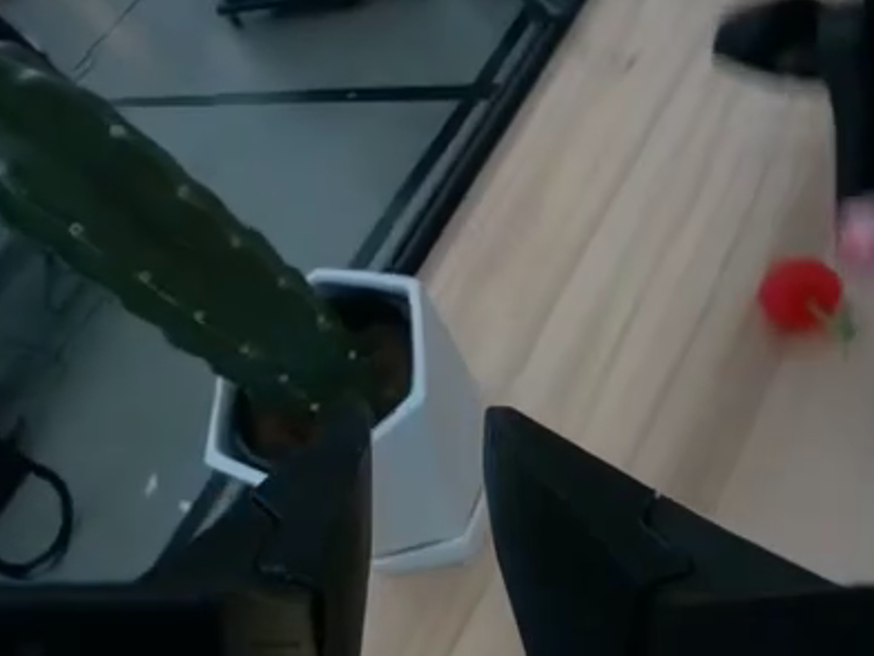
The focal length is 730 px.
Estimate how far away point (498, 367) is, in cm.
48.9
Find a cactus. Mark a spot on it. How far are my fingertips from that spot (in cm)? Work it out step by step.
Where the fingertips would meet: pixel (428, 446), depth ~ 11.0 cm
Cactus: pixel (114, 206), depth ~ 26.1 cm
Forward = object depth - fingertip depth = 26.1 - 11.0 = 15.1 cm
Right of the fingertips ~ -9.9 cm
Down from the fingertips ~ -6.0 cm
Distance = sqrt(forward**2 + right**2 + down**2) = sqrt(15.1**2 + (-9.9)**2 + (-6.0)**2) = 19.0 cm
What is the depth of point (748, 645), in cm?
4.6
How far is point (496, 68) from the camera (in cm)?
219.2
